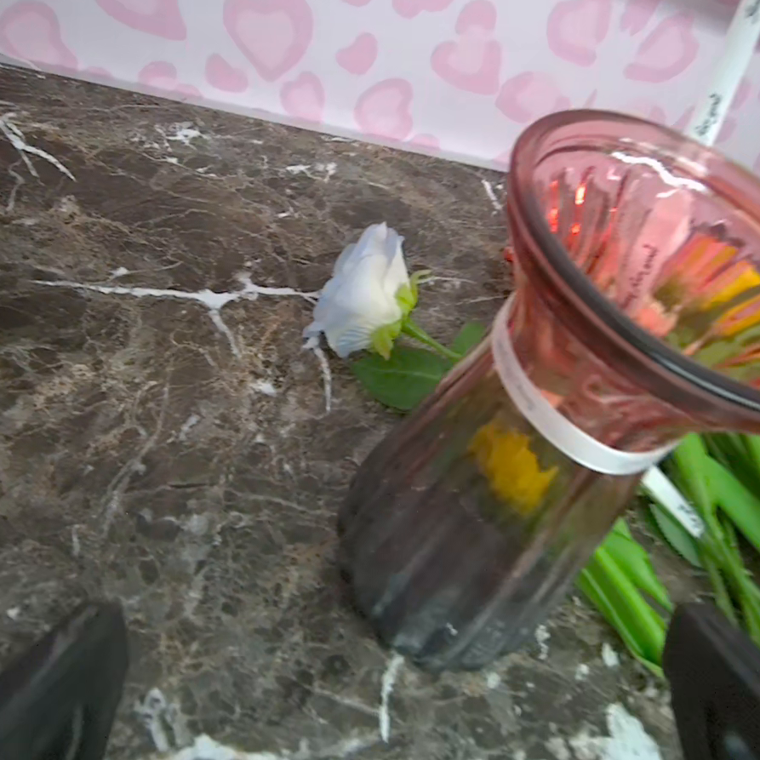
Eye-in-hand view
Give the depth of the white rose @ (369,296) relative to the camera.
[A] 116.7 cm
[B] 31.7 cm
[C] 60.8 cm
B
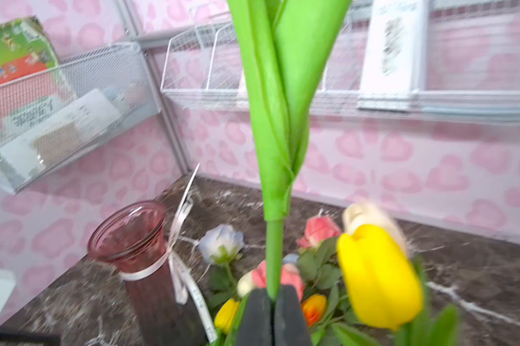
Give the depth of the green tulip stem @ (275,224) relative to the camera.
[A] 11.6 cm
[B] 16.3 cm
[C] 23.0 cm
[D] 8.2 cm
D
